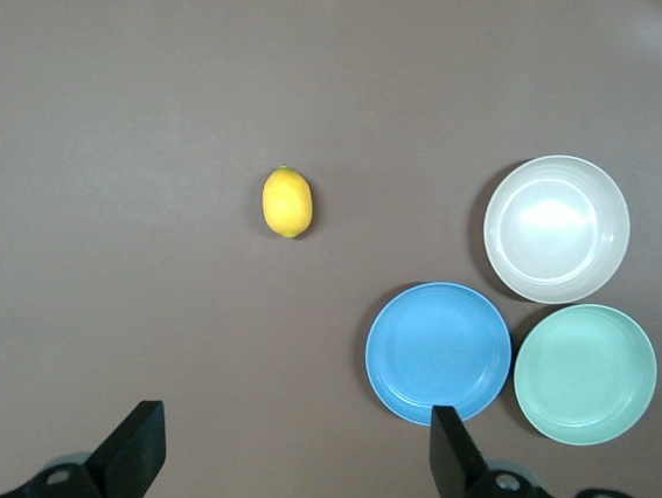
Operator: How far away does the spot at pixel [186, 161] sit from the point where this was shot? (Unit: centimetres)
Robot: 61.0 centimetres from the camera.
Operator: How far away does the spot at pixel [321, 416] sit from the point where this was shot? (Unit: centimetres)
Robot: 63.1 centimetres from the camera.
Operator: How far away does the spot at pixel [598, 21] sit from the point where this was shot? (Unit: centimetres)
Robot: 61.6 centimetres from the camera.
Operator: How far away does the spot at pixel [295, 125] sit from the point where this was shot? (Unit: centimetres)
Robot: 61.2 centimetres from the camera.
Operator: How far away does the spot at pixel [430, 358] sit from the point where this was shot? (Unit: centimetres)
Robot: 62.4 centimetres from the camera.
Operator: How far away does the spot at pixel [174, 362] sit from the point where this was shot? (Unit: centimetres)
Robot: 62.3 centimetres from the camera.
